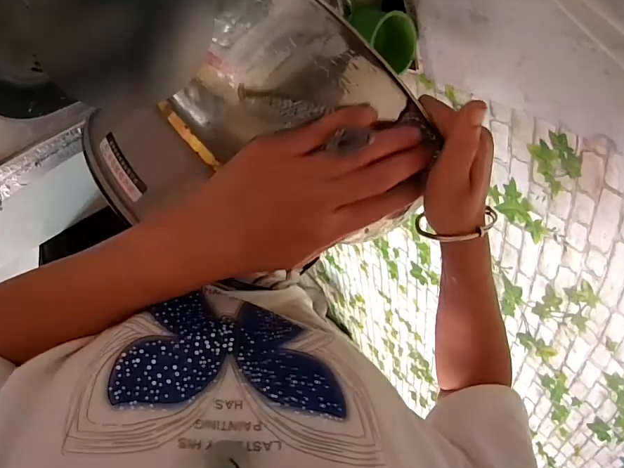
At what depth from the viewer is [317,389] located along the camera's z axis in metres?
0.256

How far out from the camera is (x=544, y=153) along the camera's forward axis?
0.520m

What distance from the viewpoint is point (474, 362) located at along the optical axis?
367mm

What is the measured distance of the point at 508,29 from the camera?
1.503 feet

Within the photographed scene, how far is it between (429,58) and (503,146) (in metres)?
0.171

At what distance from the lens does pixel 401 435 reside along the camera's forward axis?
9.68 inches

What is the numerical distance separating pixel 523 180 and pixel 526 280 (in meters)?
0.188

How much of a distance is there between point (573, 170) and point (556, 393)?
456 millimetres

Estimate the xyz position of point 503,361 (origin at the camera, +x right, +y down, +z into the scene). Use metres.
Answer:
(0.189, 0.119, 0.377)

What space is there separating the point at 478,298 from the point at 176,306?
0.232 meters

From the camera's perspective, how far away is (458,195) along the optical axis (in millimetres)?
272

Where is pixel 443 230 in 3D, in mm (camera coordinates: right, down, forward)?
(95, -2, 301)

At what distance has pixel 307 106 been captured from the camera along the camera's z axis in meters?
0.252

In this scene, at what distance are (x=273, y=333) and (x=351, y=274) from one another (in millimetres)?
1117

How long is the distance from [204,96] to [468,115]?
0.172 meters

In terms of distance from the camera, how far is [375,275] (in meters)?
1.228

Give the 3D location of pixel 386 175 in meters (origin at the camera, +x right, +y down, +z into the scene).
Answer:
(0.047, -0.035, 0.265)

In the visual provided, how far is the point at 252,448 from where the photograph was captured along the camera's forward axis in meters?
0.223
